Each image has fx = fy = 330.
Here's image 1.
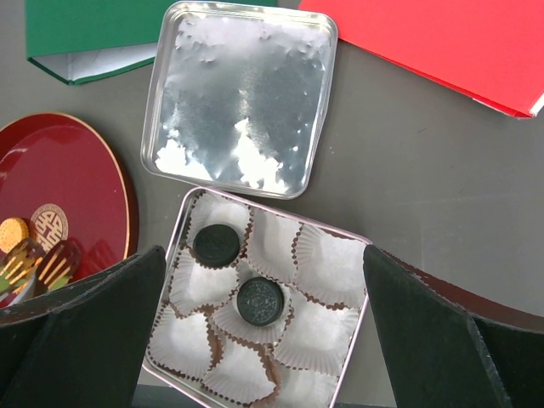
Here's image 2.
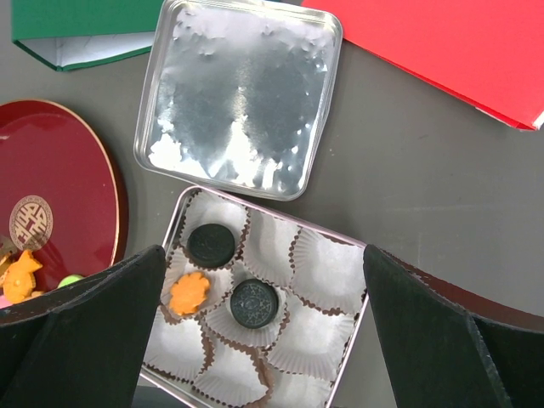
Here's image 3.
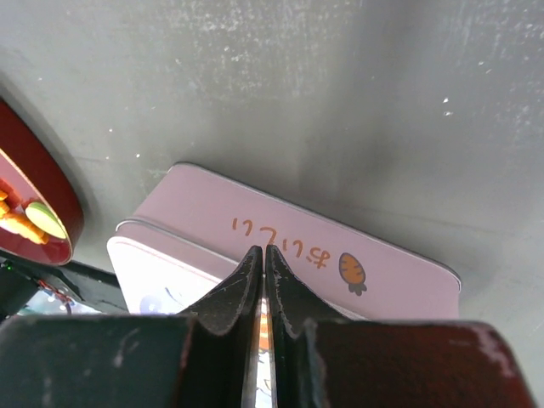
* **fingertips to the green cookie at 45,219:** 26 cm
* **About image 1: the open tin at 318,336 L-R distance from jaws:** right by 5 cm
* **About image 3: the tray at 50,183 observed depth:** 24 cm
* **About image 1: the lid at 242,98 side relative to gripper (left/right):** left
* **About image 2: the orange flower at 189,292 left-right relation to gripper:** left
